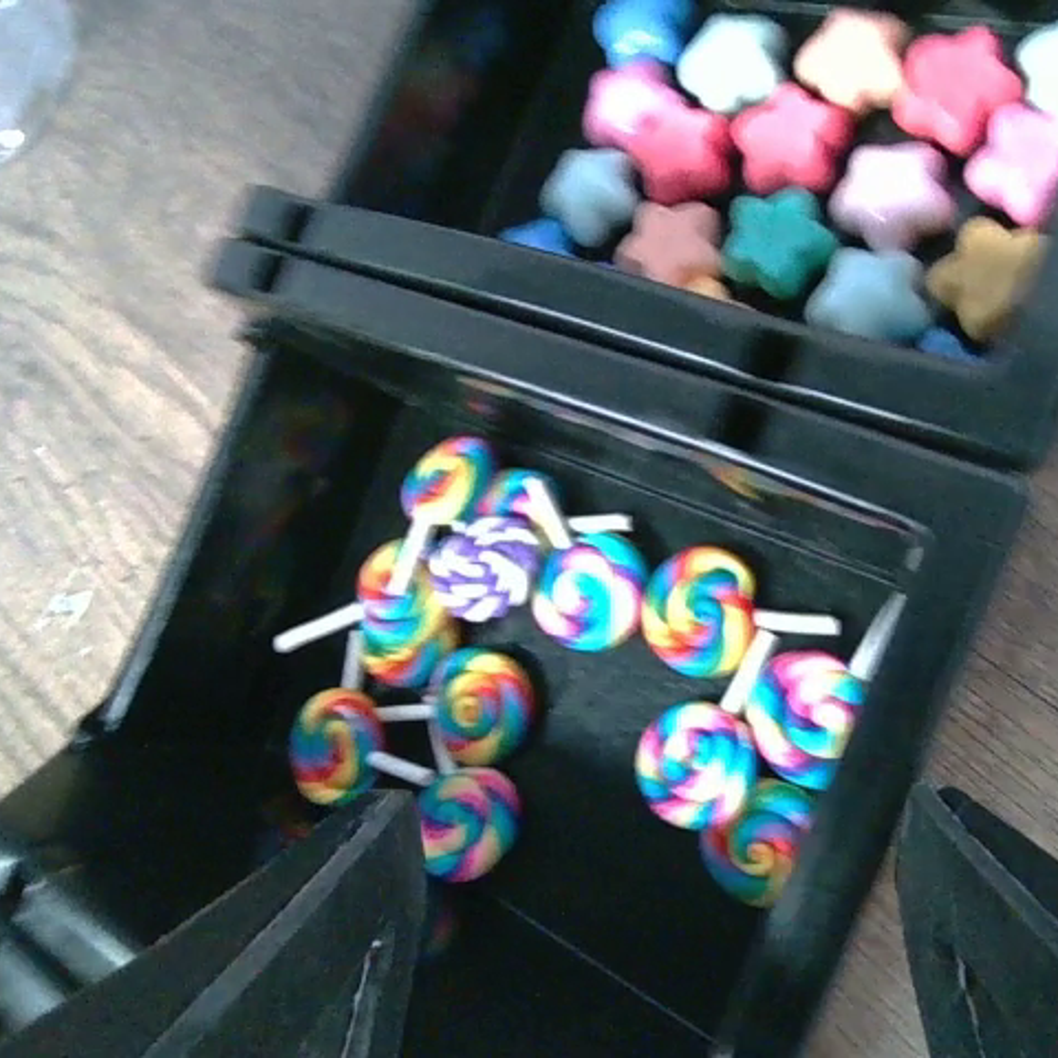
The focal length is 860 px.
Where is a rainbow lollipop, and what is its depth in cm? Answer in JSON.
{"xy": [750, 854], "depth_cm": 16.6}
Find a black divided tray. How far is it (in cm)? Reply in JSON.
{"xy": [477, 111], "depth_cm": 21.2}
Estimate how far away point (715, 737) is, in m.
0.171
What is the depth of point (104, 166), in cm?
30.0
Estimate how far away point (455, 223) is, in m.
0.218
